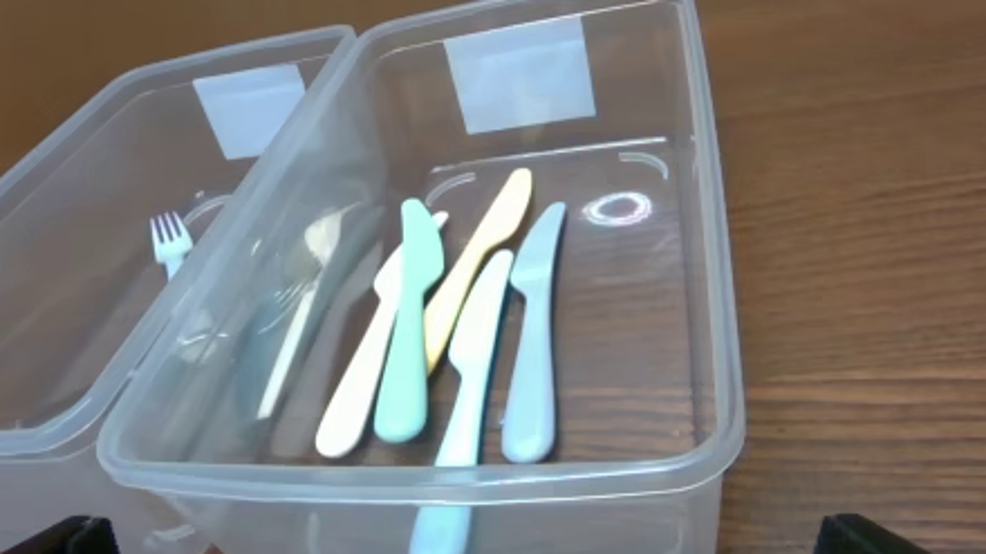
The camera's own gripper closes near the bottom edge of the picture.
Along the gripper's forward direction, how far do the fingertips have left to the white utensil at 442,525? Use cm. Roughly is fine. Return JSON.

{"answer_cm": 8}

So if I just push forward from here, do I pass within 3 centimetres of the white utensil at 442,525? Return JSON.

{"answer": false}

